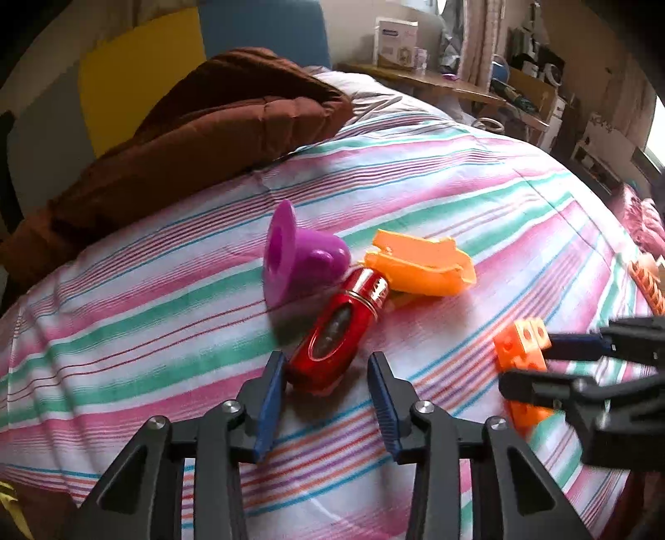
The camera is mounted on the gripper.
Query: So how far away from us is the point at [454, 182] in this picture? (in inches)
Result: ~8.8 in.
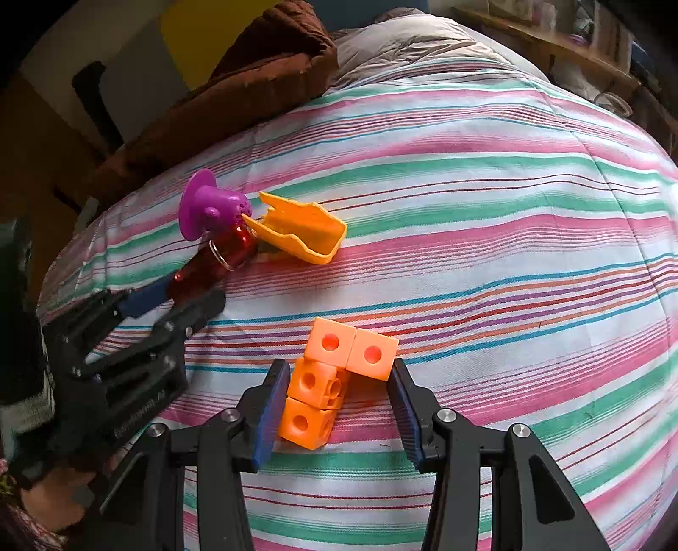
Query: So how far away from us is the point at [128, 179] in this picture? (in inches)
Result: ~11.2 in.
